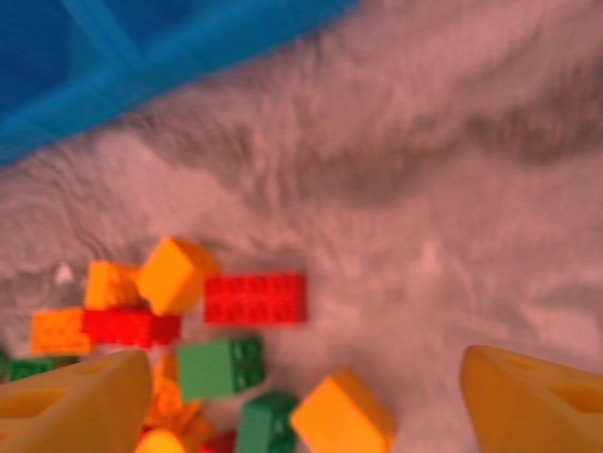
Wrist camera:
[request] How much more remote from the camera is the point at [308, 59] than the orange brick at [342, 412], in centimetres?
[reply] 8.1
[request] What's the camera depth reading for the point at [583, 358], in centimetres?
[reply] 16.9
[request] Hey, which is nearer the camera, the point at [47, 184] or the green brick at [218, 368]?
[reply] green brick at [218, 368]
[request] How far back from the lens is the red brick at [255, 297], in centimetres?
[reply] 21.8
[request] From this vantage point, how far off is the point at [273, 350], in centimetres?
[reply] 23.0
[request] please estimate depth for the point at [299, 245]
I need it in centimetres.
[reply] 23.6
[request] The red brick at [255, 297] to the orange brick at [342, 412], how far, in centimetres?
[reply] 7.9
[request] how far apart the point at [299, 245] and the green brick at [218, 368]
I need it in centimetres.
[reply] 8.7
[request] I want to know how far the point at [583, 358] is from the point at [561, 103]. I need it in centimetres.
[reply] 12.8
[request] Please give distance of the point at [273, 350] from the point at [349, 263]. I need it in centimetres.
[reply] 7.2
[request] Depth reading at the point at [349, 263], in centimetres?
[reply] 22.1
